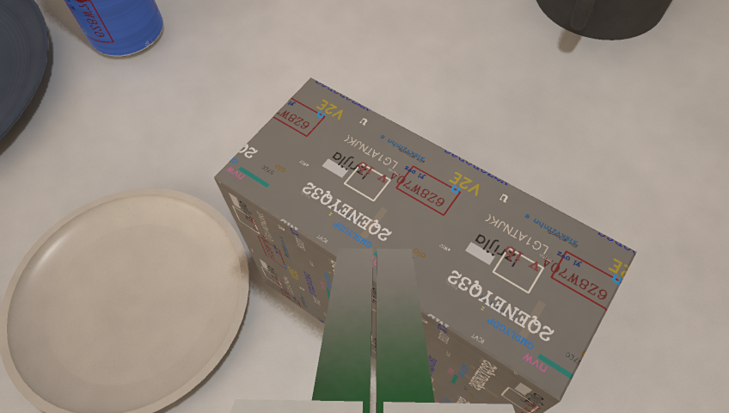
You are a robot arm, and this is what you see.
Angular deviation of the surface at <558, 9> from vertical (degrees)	1
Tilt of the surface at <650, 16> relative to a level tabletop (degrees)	89
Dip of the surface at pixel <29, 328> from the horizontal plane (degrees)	19
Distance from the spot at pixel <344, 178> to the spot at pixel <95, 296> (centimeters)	17.7
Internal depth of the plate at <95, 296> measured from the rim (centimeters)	0.8
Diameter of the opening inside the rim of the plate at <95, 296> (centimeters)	12.2
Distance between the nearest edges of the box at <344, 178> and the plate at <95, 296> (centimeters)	0.7
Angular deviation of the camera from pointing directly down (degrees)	29
